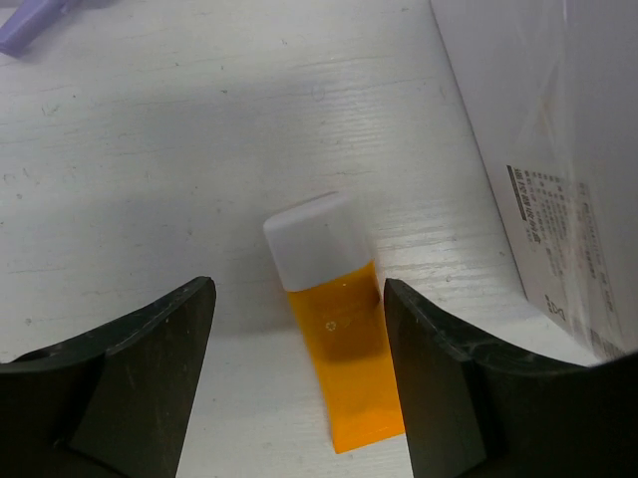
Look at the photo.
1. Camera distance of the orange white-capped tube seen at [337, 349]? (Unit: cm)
Around 15.7cm.
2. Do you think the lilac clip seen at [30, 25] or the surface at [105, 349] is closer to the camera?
Going with the surface at [105, 349].
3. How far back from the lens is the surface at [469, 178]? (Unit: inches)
Roughly 6.1in.
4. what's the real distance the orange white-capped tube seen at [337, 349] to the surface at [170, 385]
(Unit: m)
Straight line: 0.071m.
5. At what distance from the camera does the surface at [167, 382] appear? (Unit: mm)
104mm, roughly.
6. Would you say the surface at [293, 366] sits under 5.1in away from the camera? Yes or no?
No
